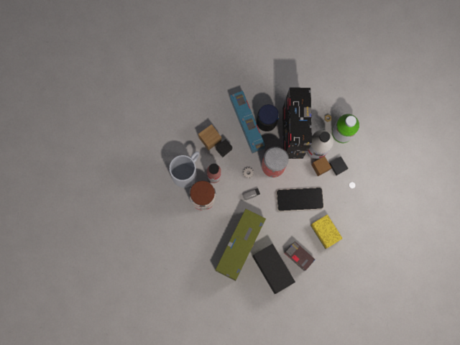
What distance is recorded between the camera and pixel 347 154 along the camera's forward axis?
2.167 m

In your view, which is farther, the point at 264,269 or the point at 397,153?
the point at 397,153

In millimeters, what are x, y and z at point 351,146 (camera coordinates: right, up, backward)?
(381, 82, -2172)

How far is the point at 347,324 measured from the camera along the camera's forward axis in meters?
2.068

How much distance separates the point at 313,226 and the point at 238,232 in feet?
0.754

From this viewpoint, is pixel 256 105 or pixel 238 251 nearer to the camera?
pixel 238 251

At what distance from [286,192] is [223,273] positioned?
12.63 inches

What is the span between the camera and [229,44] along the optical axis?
2228mm

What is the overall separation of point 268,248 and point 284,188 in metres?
0.210

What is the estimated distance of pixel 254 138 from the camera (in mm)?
2126

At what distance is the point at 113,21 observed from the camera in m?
2.236

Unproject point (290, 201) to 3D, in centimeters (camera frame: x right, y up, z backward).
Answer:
(18.4, -8.9, -212.7)

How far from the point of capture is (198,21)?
224.1 centimetres

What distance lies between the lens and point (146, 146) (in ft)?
7.084

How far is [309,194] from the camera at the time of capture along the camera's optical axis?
83.94 inches

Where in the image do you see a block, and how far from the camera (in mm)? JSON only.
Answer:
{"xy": [223, 148], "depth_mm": 2120}

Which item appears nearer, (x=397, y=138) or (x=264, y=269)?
(x=264, y=269)

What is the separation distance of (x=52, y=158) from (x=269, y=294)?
0.785 metres
